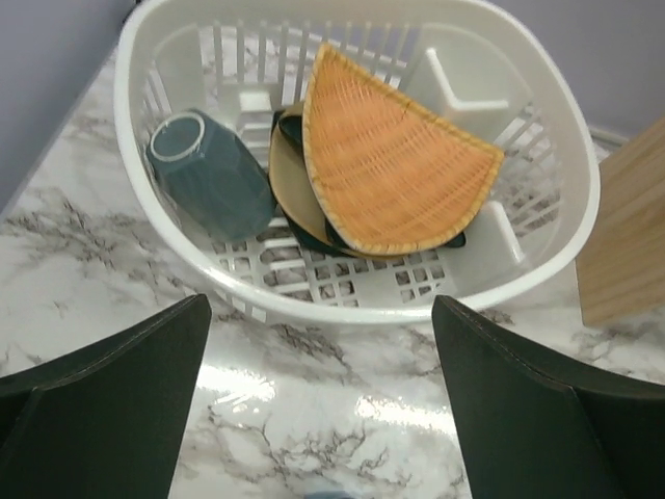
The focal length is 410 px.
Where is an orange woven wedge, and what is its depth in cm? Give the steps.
Position in the image: (400, 179)
Opposite edges: (303, 123), (467, 223)
Size in pixels = √((467 - 303)² + (223 - 123)²) = 192 px
Physical size ≈ 18.5 cm
Depth = focal length · physical size / size in pixels = 410 · 18.5 / 192 = 39.5 cm
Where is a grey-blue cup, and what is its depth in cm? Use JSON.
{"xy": [206, 171], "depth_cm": 31.4}
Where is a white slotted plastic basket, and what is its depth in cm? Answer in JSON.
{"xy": [234, 59], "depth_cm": 42.8}
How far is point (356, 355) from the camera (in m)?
0.415
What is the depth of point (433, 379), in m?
0.421
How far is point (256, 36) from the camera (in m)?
0.415
